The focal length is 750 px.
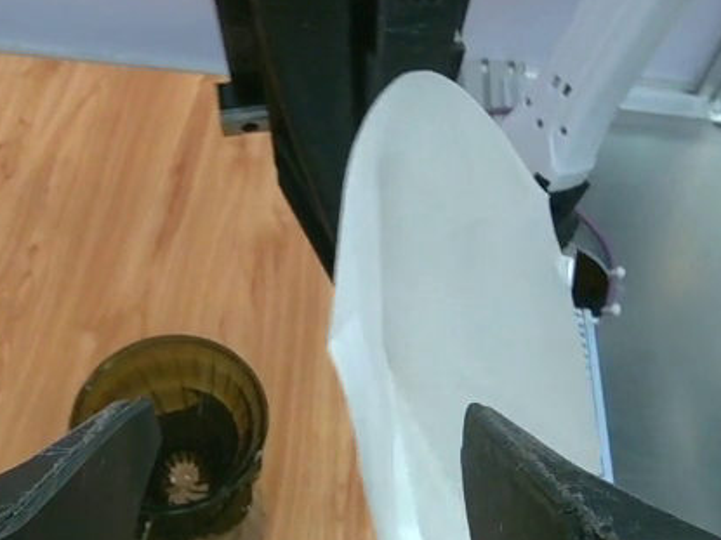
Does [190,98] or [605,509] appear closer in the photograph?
[605,509]

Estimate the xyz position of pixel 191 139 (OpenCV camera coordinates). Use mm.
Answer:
(-172, -131, 766)

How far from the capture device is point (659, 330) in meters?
0.676

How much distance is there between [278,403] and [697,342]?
370 millimetres

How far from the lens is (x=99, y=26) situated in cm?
86.9

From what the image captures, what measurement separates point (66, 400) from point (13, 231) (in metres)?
0.190

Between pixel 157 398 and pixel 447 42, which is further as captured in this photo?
pixel 157 398

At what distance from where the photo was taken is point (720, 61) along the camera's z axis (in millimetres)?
848

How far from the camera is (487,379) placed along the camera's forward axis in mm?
171

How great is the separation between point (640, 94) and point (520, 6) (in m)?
0.167

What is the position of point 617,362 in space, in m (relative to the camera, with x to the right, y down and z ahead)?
(0.217, 0.079, 0.650)

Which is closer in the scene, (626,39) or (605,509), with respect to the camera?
(605,509)

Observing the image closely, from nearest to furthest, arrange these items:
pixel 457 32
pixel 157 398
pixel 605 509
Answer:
pixel 605 509
pixel 457 32
pixel 157 398

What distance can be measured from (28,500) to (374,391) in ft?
0.247

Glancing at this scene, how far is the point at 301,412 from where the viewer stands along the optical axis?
59.1cm

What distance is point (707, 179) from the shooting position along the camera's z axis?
805 mm

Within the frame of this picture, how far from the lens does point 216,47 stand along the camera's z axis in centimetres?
88.7

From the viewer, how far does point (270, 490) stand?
21.57 inches

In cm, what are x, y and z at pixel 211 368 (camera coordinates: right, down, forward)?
(-8.7, 5.7, 42.6)

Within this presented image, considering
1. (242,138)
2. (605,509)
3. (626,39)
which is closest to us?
(605,509)

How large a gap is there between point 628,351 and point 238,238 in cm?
35.8

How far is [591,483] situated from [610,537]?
20 millimetres

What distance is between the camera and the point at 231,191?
728 millimetres
